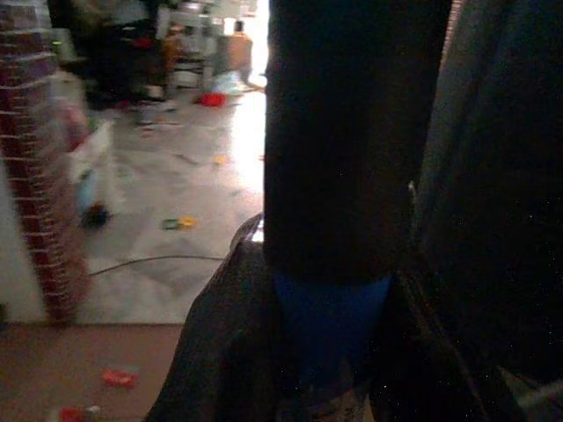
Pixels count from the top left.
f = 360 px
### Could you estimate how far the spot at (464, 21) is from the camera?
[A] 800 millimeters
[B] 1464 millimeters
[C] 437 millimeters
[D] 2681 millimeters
A

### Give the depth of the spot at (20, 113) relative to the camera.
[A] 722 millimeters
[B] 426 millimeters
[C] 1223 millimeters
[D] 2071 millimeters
A

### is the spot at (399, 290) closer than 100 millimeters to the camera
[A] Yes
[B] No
A

